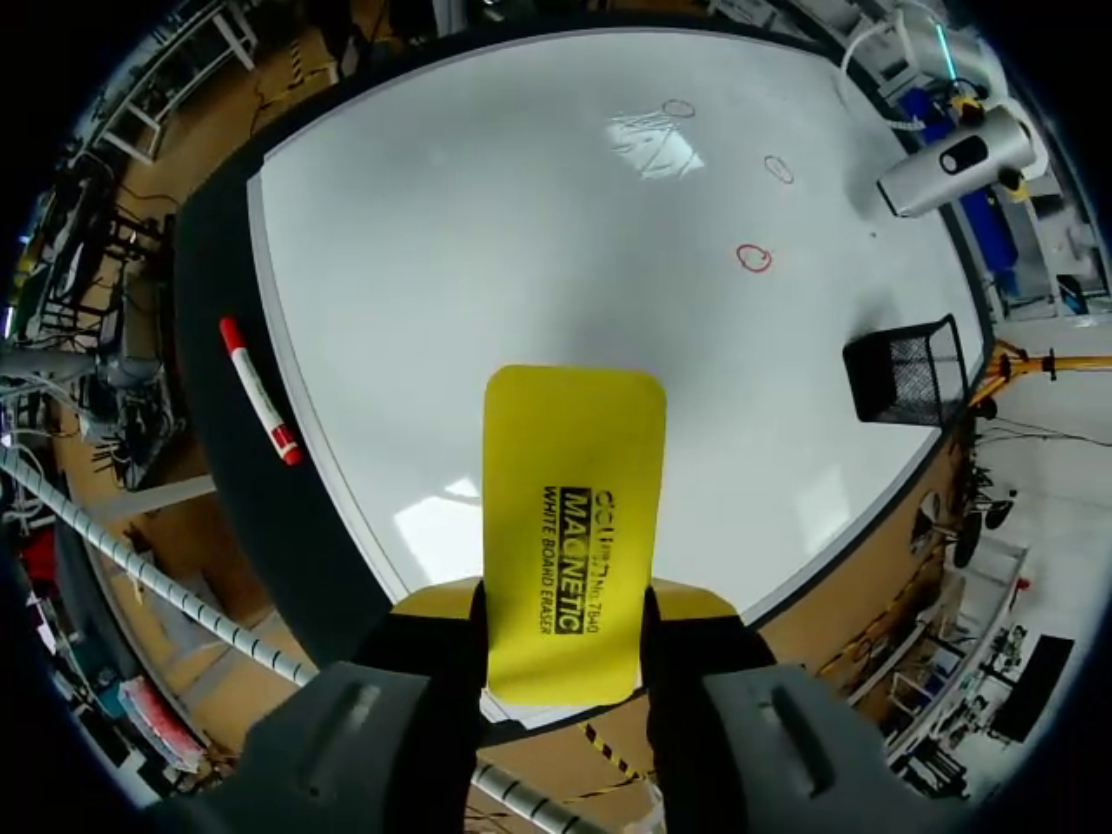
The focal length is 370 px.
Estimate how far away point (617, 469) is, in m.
0.096
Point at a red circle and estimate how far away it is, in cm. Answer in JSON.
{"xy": [747, 247], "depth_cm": 23.6}
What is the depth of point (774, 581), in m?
0.252
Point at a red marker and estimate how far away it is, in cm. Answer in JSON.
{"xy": [275, 426], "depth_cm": 20.4}
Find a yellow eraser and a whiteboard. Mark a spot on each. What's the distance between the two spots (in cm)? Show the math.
Yellow eraser: pixel (574, 435), depth ≈ 9.5 cm
Whiteboard: pixel (608, 198), depth ≈ 22.5 cm
Gap across the image ≈ 16.7 cm
Depth gap = 22.5 − 9.5 = 13.0 cm
Straight-line distance = √(gap across the image² + depth gap²) = √(16.7² + 13.0²) = 21.2 cm
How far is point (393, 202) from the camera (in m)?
0.210
